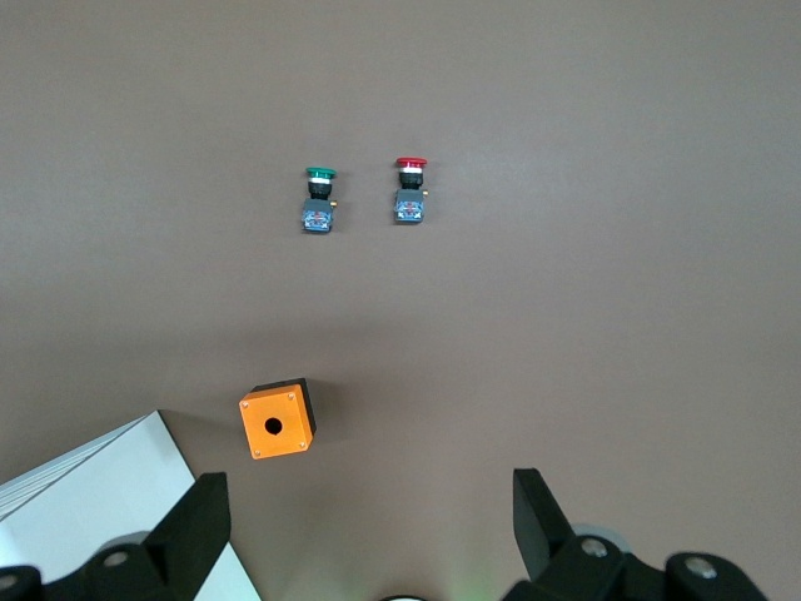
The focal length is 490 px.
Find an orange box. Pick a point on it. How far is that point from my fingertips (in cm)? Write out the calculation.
Where the fingertips would meet: at (371, 478), depth ~ 16.4 cm
Orange box: at (277, 410), depth ~ 60.3 cm
Forward = object depth - fingertip depth = 60.3 - 16.4 = 43.9 cm
Right of the fingertips ~ -14.6 cm
Down from the fingertips ~ 7.4 cm
Distance = sqrt(forward**2 + right**2 + down**2) = sqrt(43.9**2 + (-14.6)**2 + 7.4**2) = 46.9 cm
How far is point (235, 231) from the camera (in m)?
0.633
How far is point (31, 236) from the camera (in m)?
0.637
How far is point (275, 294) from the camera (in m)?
0.644
